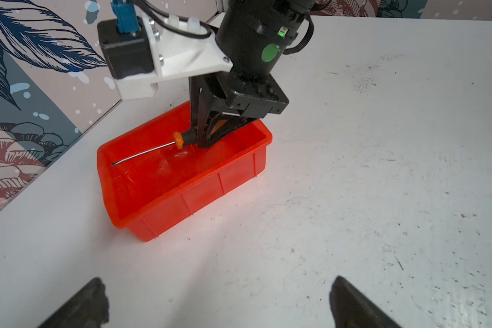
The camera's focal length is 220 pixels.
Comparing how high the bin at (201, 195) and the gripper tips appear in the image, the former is higher.
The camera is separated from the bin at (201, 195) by 10.5 inches.
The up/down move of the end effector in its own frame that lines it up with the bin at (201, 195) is 2.7 inches down.
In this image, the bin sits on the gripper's left.
